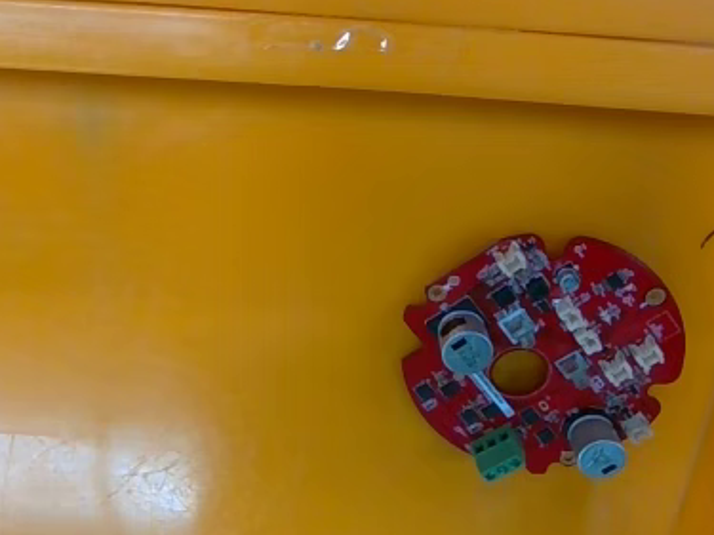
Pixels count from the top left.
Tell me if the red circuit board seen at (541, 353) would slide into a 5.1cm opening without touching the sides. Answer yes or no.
no

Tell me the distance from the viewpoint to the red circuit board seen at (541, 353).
The camera is 25.3cm from the red circuit board seen at (541, 353).

